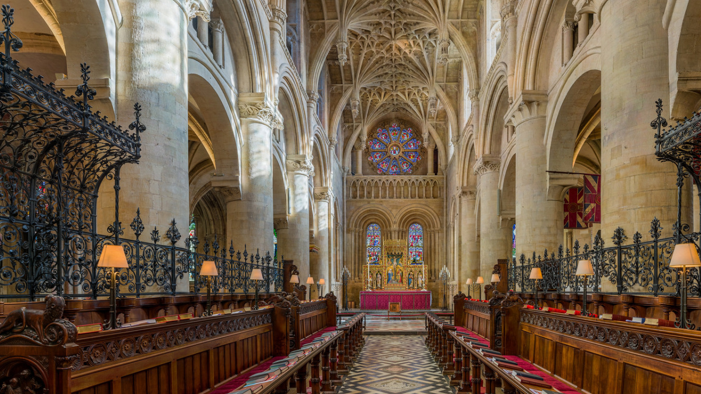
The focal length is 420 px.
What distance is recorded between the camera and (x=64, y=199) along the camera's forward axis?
521 centimetres

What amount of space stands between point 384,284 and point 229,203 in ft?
52.9

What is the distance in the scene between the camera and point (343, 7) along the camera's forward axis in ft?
63.7

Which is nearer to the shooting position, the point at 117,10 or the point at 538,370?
the point at 538,370

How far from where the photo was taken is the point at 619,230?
5770 millimetres

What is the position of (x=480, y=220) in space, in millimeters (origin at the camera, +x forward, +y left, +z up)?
(17090, -5553, -1007)

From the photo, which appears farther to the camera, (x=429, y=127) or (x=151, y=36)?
(x=429, y=127)

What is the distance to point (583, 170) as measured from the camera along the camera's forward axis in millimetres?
18060

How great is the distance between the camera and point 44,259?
15.2 ft

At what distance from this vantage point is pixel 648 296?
5146 millimetres

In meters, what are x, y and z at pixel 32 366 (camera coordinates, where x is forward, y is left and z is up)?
(2.29, 1.60, -0.88)

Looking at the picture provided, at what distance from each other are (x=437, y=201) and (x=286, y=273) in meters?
16.0

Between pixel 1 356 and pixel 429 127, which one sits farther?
pixel 429 127

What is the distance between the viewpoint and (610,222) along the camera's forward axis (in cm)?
644

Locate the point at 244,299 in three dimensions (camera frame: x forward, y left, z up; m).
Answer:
(9.87, 2.37, -2.41)

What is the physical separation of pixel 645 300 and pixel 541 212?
5.56 m

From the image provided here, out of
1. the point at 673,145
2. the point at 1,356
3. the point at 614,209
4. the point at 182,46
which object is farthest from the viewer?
the point at 182,46

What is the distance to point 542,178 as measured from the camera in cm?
1087

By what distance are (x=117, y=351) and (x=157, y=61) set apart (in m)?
5.41

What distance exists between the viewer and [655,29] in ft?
20.3

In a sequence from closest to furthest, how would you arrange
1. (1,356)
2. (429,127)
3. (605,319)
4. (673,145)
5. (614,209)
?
(1,356), (605,319), (673,145), (614,209), (429,127)

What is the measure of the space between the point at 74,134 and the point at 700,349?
6023 mm

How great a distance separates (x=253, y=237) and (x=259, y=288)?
5.69 ft
